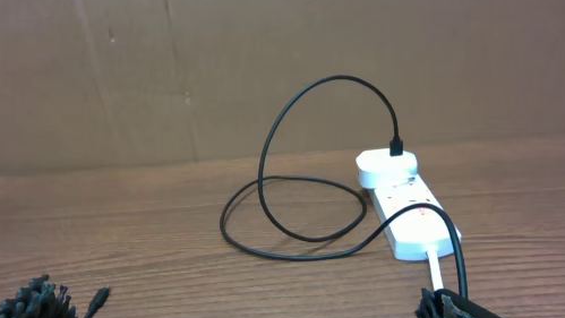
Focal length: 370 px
> How far off is the spot at (319, 283) from whoever took this picture (inches)? Format: JSON
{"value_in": 13.8}
> Tell me the distance between the spot at (453, 199) and the spot at (144, 237). Answer in inches. Format: JSON
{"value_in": 15.1}
> what is distance of the spot at (10, 155) to the camera
Answer in inches. Format: JSON
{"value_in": 25.9}
> Quick check: how far is the spot at (69, 50) from the spot at (445, 224) (inches)? Format: JSON
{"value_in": 23.6}
> So how far away from us is the spot at (445, 224) in this picture (inches)? Format: JSON
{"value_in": 14.6}
> Which is at less depth: the spot at (453, 199) or the spot at (113, 178)? Format: JSON
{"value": "spot at (453, 199)"}
> What's the distance from my viewpoint to the spot at (144, 237) (inches)? Format: JSON
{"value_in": 17.5}
